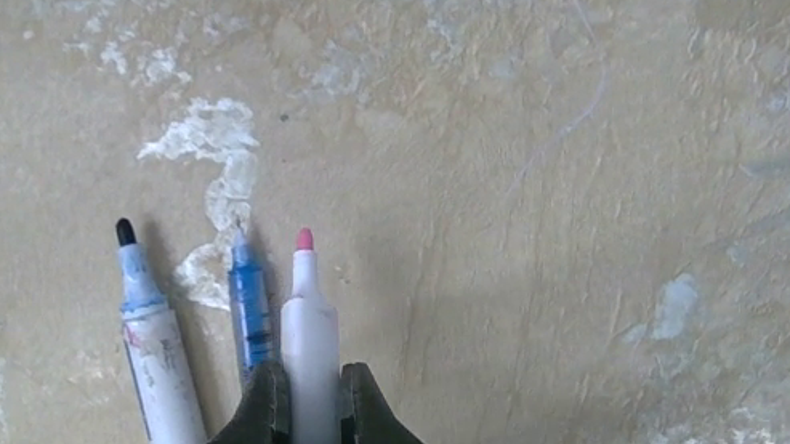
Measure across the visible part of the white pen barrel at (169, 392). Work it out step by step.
True size ~ 1.4 cm
Endpoints: (140, 400), (193, 387)
Size in the image = sqrt((193 - 140)**2 + (400 - 387)**2) = 55 px
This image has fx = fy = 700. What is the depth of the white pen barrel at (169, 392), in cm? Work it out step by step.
Depth = focal length * true size / size in the image = 700 * 1.4 / 55 = 17.8 cm
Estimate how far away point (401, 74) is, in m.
0.17
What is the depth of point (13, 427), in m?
0.20
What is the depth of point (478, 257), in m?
0.17
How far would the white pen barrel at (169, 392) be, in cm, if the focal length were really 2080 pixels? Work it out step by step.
Depth = focal length * true size / size in the image = 2080 * 1.4 / 55 = 52.9 cm
